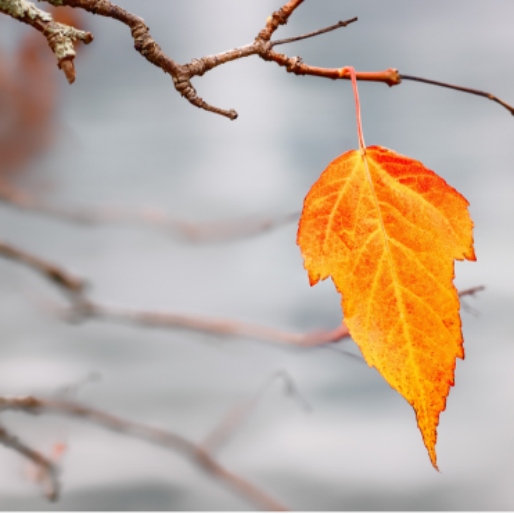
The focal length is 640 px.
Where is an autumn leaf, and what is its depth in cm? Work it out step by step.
Position in the image: (392, 269)
Endpoints: (351, 69), (437, 466)
Span in pixels = √((437 - 351)² + (466 - 69)²) = 406 px
Real span ≈ 6.8 cm
Distance from the camera = focal length · real span / span in pixels = 640 · 6.8 / 406 = 10.7 cm
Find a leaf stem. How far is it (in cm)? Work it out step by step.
Position in the image: (358, 101)
Endpoints: (351, 67), (363, 148)
Span in pixels = √((363 - 351)² + (148 - 67)²) = 82 px
Real span ≈ 1.5 cm
Distance from the camera = focal length · real span / span in pixels = 640 · 1.5 / 82 = 11.7 cm
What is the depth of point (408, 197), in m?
0.111
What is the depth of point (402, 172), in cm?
11.2
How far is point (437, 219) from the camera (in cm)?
11.1
